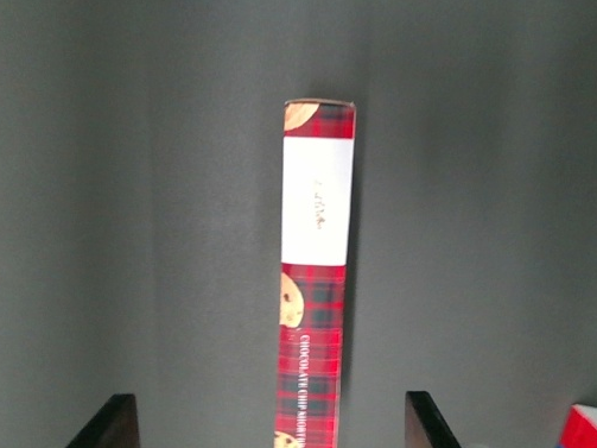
The estimated depth of the spot at pixel column 329, row 19 from the camera is 324 mm.
The photo places the spot at pixel column 86, row 113 at a depth of 343 mm.
The spot at pixel column 108, row 190 is at a depth of 351 mm.
